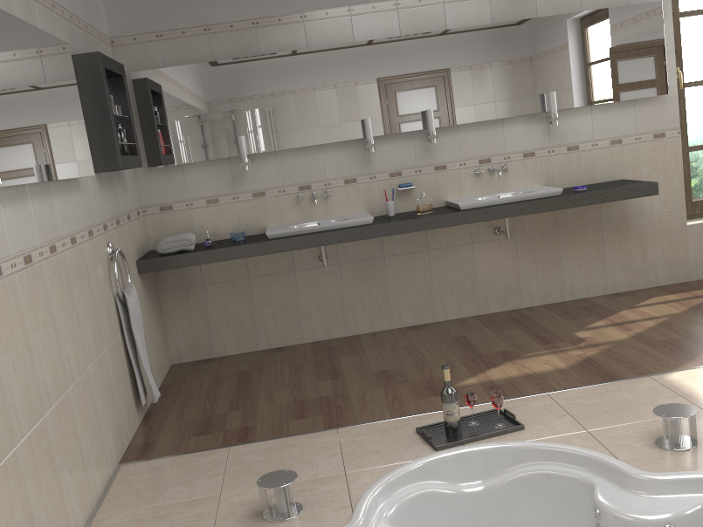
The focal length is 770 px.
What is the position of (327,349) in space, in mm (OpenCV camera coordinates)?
(-158, 556, 4998)

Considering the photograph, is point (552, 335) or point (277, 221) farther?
point (277, 221)

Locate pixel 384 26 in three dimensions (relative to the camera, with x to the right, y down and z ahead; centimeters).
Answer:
(21, -152, 499)

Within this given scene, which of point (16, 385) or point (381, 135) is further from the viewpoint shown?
point (381, 135)

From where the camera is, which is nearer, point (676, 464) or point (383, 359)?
point (676, 464)

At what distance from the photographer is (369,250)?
5.19 meters

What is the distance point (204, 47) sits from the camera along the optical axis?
4.92 meters

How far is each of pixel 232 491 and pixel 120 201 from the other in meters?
2.04

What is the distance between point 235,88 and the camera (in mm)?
4884

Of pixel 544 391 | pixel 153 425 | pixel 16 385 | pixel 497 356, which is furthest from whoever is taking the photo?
pixel 497 356

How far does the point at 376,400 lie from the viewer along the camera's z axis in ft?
12.7

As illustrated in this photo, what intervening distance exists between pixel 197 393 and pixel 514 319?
2.08 metres

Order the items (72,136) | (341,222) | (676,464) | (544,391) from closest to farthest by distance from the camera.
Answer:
(676,464)
(72,136)
(544,391)
(341,222)

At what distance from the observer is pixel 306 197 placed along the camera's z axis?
201 inches

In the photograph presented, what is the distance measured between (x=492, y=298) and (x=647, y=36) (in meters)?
1.99

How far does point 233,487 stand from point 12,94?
1.68 m

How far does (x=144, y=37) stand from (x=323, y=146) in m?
1.30

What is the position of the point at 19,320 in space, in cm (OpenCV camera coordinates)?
(-112, 19, 261)

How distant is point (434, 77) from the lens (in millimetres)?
4979

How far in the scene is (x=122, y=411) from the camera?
3746 millimetres

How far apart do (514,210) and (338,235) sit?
1.09 meters

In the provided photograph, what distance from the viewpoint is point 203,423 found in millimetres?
3909

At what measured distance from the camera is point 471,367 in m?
4.18
